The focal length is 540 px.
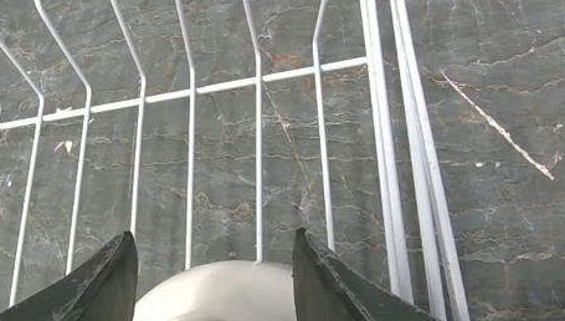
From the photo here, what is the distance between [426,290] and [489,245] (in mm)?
31

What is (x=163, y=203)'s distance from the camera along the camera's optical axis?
0.27 metres

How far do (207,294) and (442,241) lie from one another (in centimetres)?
11.3

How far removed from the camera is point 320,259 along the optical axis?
0.12m

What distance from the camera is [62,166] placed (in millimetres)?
292

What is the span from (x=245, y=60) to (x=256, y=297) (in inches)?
6.58

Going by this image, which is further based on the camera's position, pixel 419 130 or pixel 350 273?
pixel 419 130

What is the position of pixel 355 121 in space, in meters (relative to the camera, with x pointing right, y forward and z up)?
(0.034, 0.262, 0.018)

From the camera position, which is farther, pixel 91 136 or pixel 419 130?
pixel 91 136

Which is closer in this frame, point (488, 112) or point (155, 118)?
point (488, 112)

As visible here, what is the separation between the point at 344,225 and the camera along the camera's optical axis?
0.24m

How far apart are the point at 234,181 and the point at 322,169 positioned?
0.04 meters

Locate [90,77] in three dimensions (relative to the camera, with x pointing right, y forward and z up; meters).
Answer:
(-0.116, 0.315, 0.050)

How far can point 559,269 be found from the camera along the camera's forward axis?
8.51 inches

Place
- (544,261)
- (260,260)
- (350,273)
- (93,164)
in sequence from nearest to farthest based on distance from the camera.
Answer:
(350,273), (544,261), (260,260), (93,164)

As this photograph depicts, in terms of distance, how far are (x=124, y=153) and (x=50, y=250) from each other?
0.214 ft

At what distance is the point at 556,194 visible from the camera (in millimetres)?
228

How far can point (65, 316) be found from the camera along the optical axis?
0.08 m

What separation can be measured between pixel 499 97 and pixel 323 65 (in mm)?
82

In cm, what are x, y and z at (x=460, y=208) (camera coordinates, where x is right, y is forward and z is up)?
(7.3, 23.4, -2.0)

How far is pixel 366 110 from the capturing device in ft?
0.86

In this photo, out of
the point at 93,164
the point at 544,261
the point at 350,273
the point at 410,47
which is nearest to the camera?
the point at 350,273

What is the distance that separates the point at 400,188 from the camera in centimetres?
24.4
